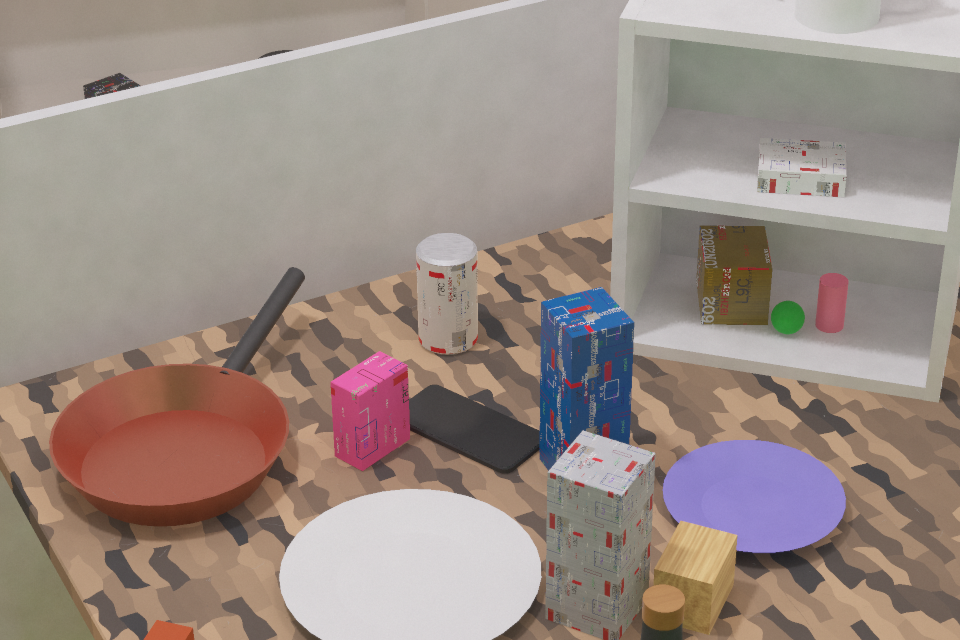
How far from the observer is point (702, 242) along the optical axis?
88.97 inches

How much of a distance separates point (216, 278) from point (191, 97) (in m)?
0.23

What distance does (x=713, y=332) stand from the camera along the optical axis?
2244 millimetres

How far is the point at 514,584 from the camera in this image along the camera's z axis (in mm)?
1900

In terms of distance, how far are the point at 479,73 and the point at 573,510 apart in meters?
0.73

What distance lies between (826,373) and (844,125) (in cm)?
27.6

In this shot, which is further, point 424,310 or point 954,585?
point 424,310

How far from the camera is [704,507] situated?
6.581ft

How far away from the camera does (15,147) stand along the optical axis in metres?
2.11

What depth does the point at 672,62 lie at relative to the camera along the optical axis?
224.8 centimetres

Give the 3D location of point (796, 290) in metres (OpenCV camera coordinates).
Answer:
(0.360, -0.034, 2.314)

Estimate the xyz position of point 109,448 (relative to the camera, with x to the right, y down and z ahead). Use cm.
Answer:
(-38.1, 13.2, 209.4)

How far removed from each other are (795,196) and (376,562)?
0.58m

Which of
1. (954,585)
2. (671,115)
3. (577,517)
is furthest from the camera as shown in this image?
(671,115)

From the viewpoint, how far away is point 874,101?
86.79 inches

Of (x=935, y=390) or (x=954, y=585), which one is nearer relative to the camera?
(x=954, y=585)

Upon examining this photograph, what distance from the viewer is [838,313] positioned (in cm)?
222.7
